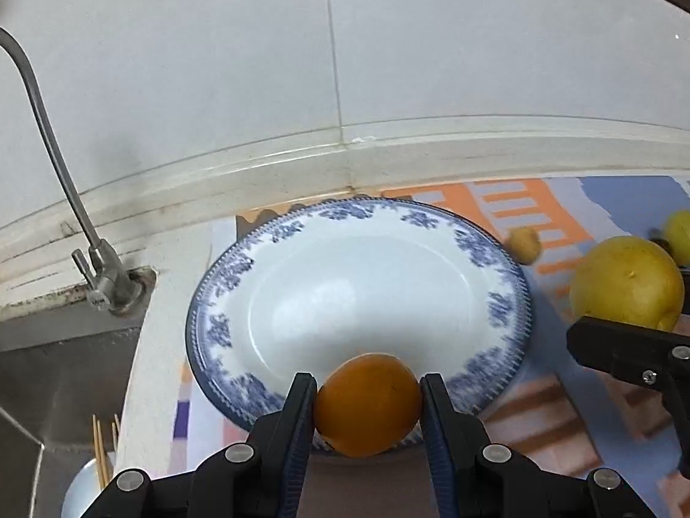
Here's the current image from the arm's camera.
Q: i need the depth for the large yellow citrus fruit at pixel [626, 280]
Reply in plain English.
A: The large yellow citrus fruit at pixel [626, 280] is at a depth of 11.1 cm.
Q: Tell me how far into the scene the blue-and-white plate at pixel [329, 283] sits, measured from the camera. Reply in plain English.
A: From the lens, the blue-and-white plate at pixel [329, 283] is about 25.4 cm away.
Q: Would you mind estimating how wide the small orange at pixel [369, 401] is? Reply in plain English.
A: The small orange at pixel [369, 401] has a width of 3.4 cm.
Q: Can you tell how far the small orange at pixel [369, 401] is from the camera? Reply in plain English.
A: Looking through the camera, the small orange at pixel [369, 401] is about 10.5 cm away.
